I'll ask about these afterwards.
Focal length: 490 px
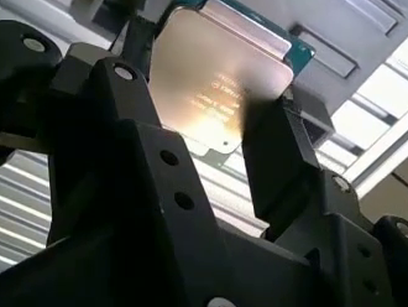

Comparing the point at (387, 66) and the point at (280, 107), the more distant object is the point at (387, 66).
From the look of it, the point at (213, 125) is 15.2 centimeters from the camera.
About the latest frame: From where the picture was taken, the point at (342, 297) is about 8.1 centimeters away.
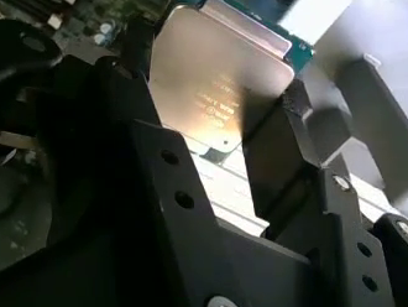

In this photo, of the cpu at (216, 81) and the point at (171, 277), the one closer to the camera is the point at (171, 277).
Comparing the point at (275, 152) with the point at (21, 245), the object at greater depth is the point at (21, 245).
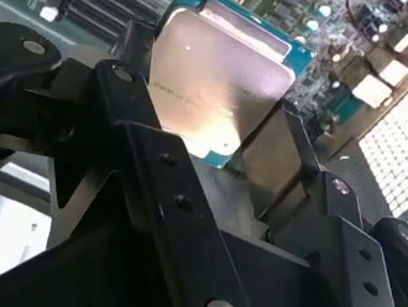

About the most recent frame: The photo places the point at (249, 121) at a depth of 15.1 centimeters.
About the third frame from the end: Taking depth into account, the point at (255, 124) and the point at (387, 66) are 26.9 centimeters apart.
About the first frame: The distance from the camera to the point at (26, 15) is 34.5 centimeters.
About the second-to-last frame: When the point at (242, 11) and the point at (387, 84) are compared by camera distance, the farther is the point at (387, 84).
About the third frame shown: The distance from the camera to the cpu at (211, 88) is 14.2 centimeters.
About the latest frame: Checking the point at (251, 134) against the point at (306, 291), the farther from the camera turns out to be the point at (251, 134).
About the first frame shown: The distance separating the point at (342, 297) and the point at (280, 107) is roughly 7.4 centimeters.
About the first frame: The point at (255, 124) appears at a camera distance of 15.1 centimeters.
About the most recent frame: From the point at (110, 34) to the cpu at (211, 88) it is 20.8 centimeters.
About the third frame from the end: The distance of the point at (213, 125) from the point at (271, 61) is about 2.8 centimeters.
